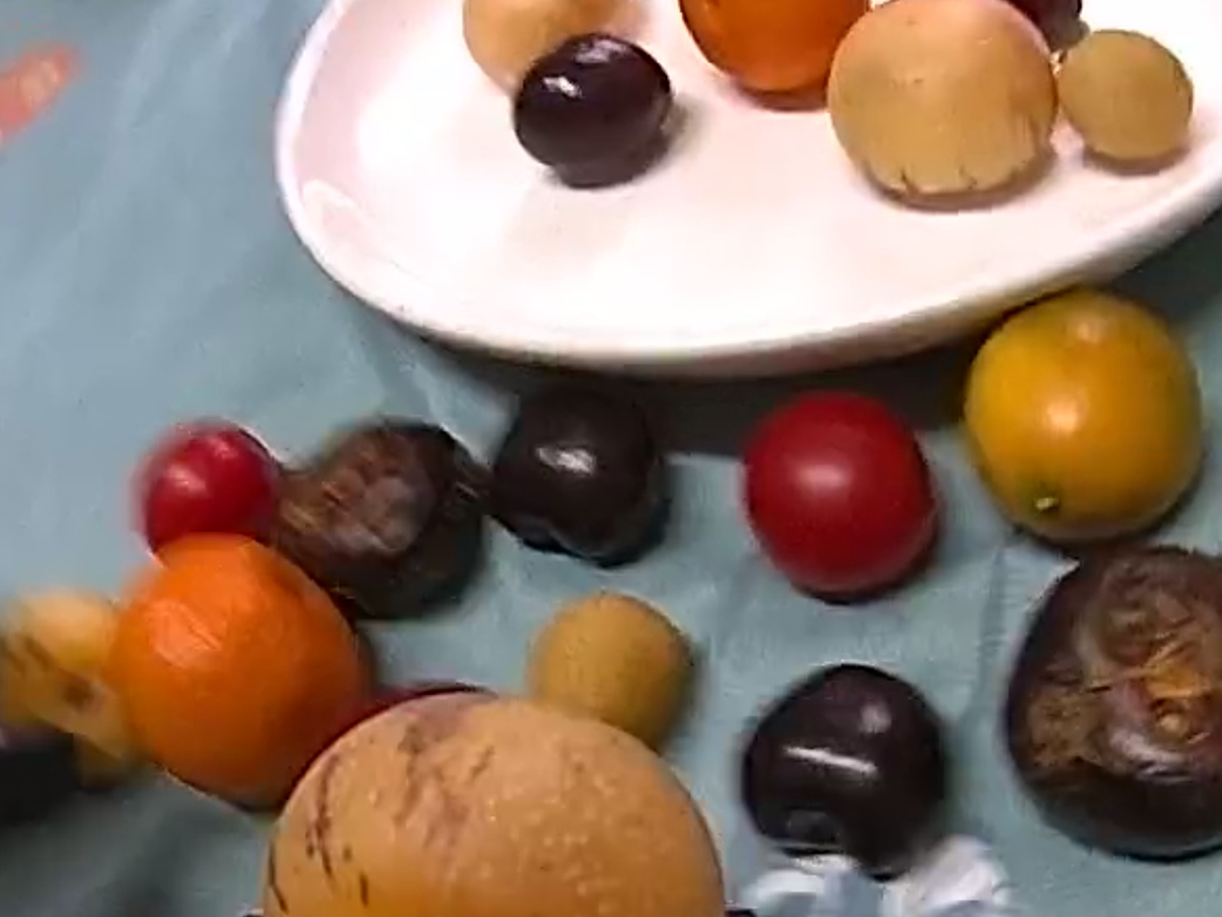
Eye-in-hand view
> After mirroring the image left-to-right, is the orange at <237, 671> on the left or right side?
right
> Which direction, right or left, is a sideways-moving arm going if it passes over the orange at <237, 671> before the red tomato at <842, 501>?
right
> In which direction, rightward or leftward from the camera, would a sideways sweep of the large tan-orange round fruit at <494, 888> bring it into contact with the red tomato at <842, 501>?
rightward
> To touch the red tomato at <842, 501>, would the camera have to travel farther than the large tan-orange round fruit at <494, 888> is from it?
yes
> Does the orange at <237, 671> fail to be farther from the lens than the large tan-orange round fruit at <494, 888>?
no
